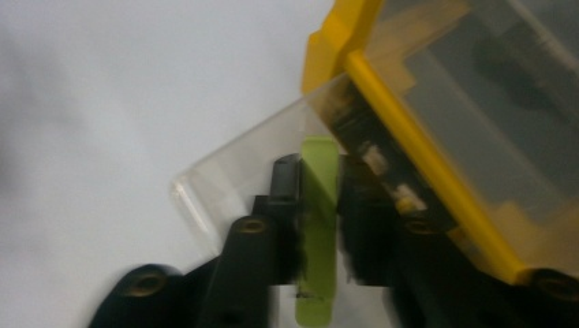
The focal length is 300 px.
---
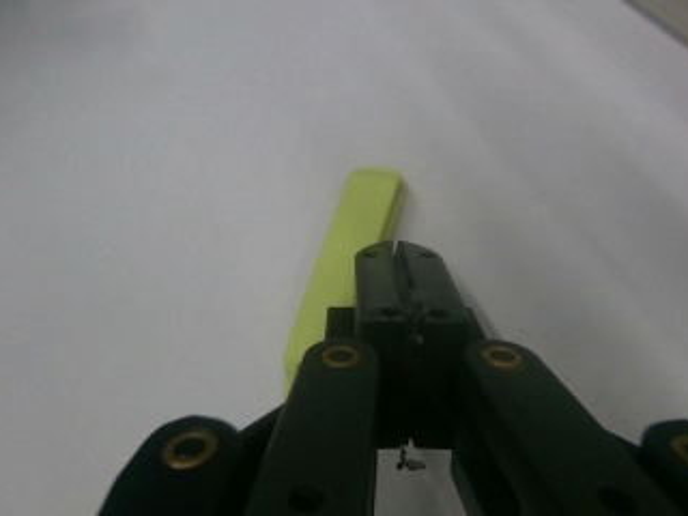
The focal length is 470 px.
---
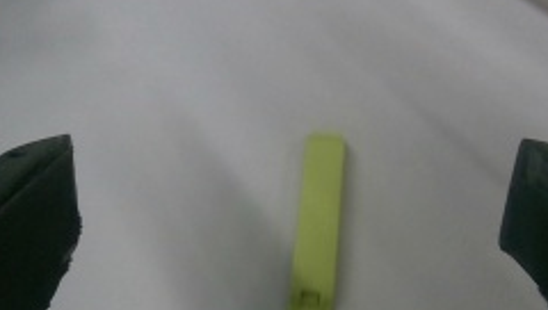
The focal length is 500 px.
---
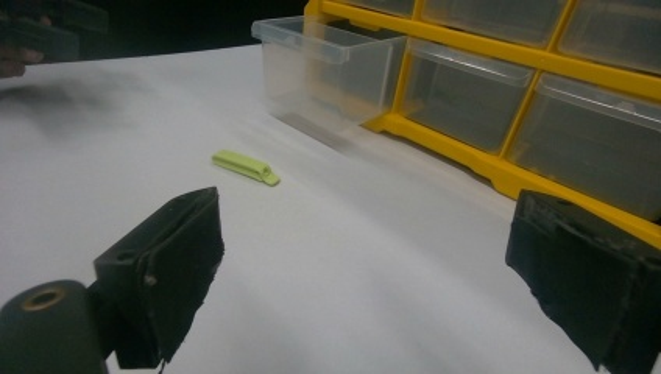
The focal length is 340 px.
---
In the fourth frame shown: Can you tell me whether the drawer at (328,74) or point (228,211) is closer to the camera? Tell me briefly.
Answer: Point (228,211) is nearer.
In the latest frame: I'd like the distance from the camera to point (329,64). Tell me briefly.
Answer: It's 291 millimeters away.
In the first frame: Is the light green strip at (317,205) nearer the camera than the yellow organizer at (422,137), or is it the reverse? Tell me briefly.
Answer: I'd say the light green strip.
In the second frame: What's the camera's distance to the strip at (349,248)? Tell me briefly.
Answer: Maybe 99 millimeters.
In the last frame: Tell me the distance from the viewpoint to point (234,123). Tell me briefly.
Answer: 371 millimeters from the camera.
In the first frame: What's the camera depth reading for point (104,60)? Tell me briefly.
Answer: 265 millimeters from the camera.
